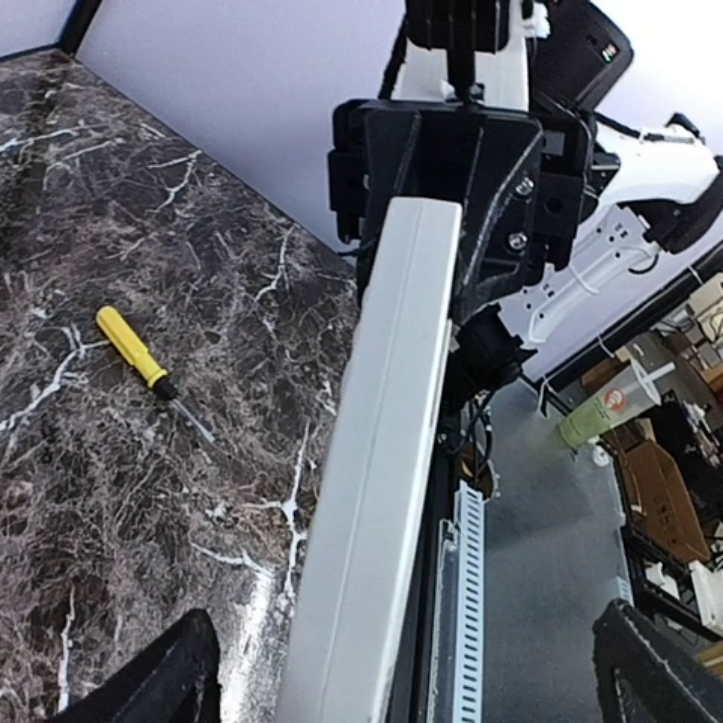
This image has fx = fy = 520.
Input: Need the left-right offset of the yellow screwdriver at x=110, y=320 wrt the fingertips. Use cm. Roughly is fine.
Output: 24 to the left
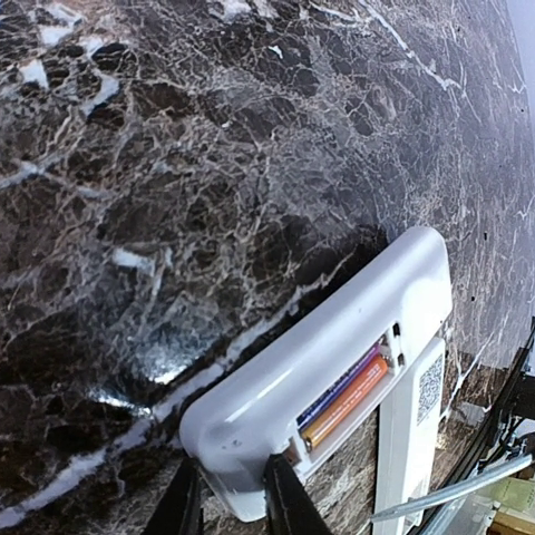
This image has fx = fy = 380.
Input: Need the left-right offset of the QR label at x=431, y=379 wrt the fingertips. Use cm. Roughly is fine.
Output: 9 to the right
